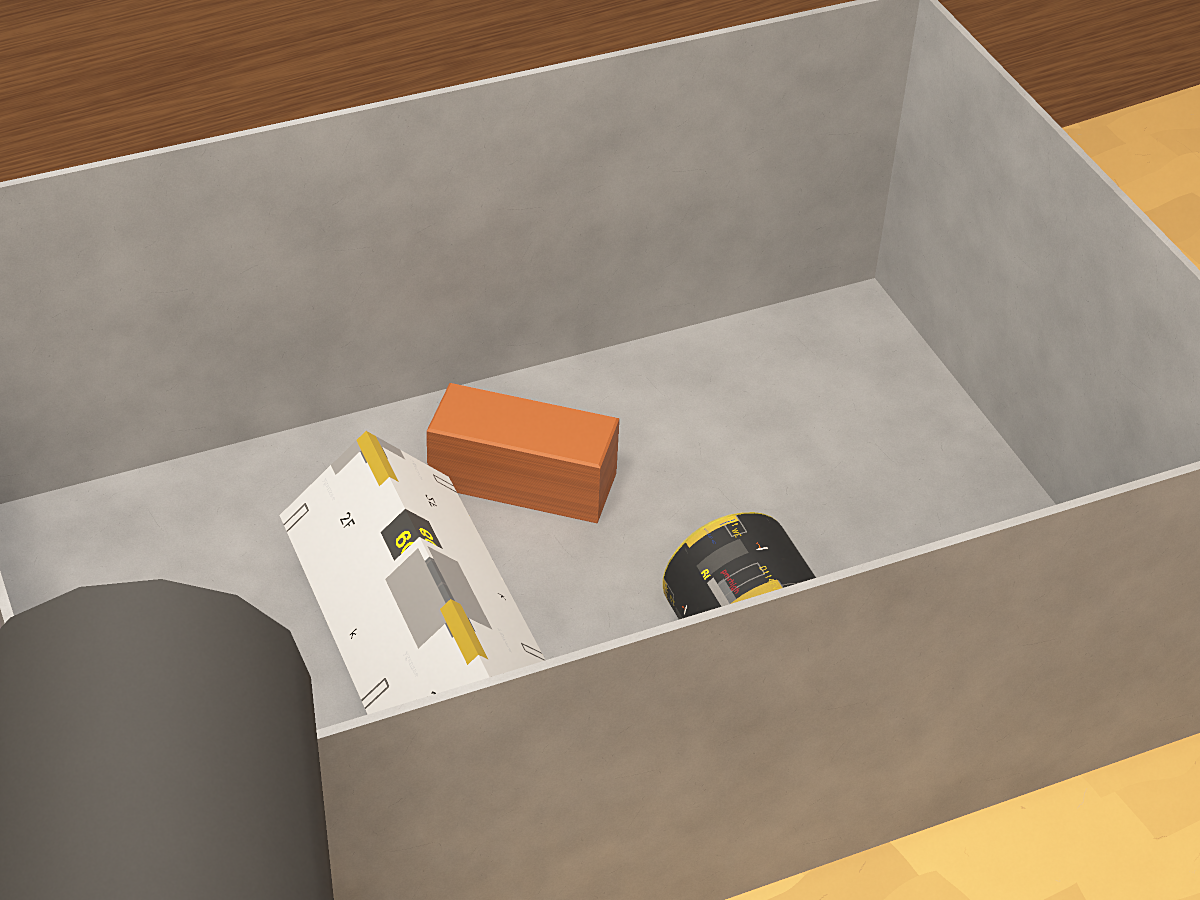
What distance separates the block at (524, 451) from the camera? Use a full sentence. In this image, the depth of the block at (524, 451) is roughly 1.20 meters.
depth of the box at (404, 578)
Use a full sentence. In camera coordinates, the box at (404, 578) has a depth of 1.08 meters.
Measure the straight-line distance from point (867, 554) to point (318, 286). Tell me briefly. The distance separating point (867, 554) and point (318, 286) is roughly 0.35 meters.
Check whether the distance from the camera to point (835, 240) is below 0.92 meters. No
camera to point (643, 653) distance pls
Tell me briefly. The camera depth at point (643, 653) is 0.89 meters.
